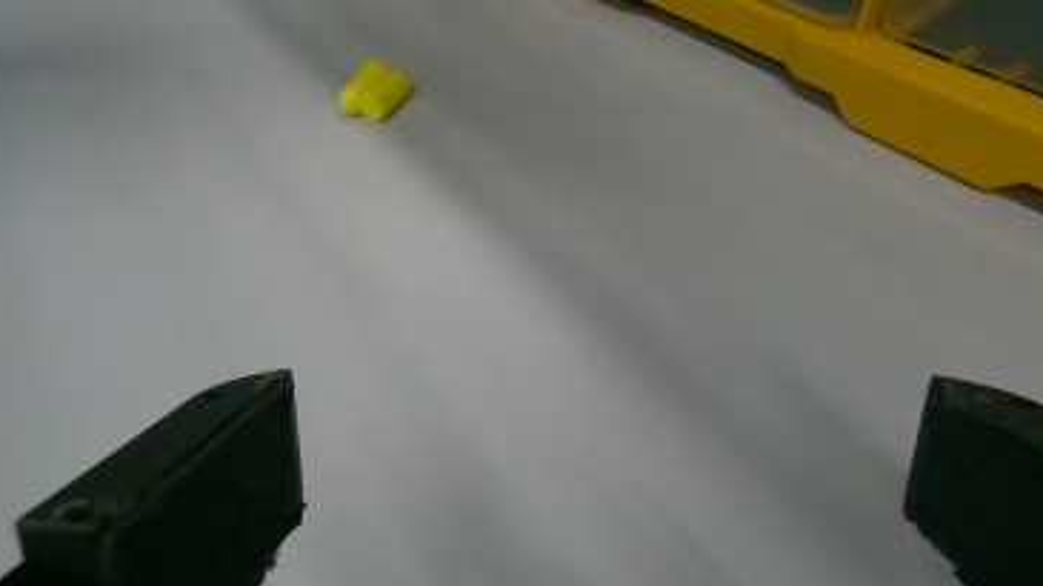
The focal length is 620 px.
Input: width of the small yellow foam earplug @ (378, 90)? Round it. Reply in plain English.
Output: From the image, the width of the small yellow foam earplug @ (378, 90) is estimated at 1 inch.
